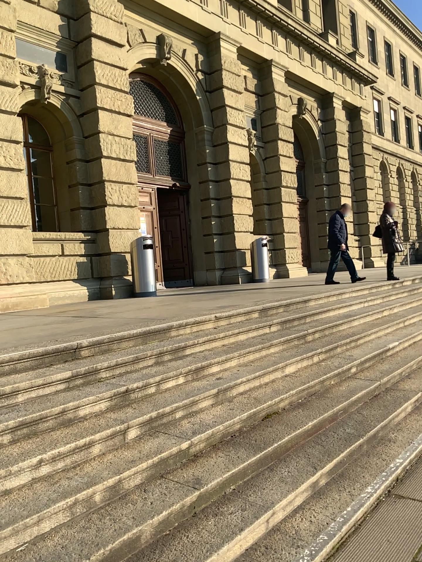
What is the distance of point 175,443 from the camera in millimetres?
3016

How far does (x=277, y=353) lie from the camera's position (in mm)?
4848

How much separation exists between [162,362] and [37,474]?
1698 mm

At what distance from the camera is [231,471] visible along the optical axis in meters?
2.84

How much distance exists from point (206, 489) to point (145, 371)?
52.1 inches

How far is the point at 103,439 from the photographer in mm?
2883

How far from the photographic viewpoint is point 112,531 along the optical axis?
2258 mm

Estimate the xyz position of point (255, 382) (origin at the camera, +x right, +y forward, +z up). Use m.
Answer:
(0.40, 4.11, -0.94)

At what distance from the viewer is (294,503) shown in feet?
9.25

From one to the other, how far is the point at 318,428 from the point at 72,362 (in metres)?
1.97

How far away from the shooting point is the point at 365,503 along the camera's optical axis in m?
2.87

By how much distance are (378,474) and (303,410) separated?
77 cm

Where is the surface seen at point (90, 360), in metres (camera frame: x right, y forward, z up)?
(-0.96, 3.75, -0.69)

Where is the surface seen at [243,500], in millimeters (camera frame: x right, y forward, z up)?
(195, 2682, -1299)

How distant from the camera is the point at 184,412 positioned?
3389 mm

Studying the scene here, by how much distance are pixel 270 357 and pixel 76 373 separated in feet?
6.65

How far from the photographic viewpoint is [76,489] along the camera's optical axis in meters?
2.46
